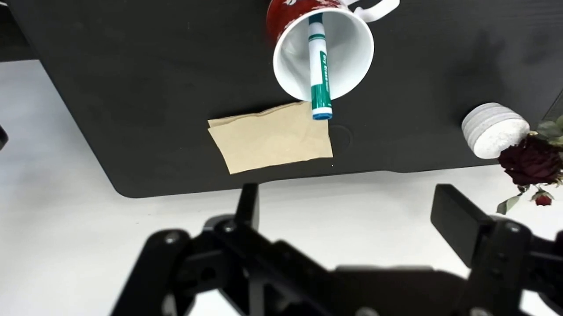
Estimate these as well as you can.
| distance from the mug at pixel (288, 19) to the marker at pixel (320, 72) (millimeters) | 54 |
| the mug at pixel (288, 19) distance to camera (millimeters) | 273 |
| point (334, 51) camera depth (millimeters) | 342 |
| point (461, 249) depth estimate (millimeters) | 135 |
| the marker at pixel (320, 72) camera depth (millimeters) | 297 |
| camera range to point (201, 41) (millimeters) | 360 |
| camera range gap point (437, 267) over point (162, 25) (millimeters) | 223 |
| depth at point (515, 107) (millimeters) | 487 |
